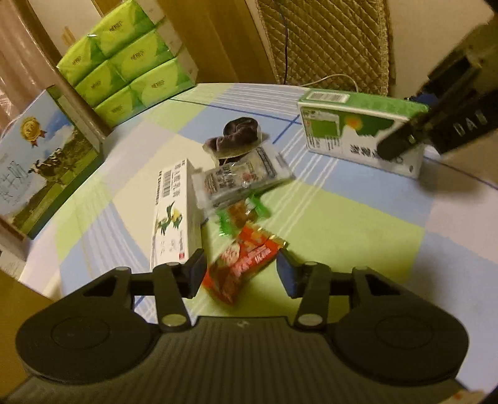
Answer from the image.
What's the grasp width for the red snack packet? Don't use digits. three centimetres
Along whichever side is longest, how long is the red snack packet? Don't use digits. six centimetres
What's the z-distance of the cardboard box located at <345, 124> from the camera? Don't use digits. seventeen centimetres
